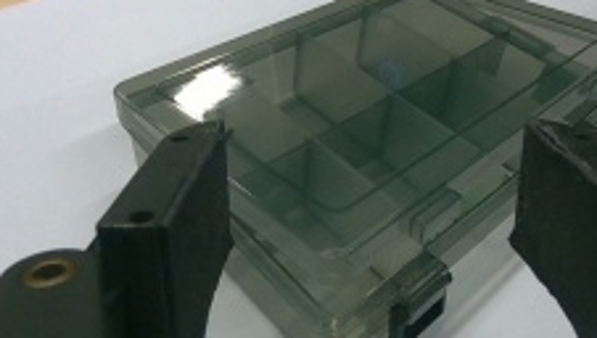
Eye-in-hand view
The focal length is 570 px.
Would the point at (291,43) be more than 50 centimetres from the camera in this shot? no
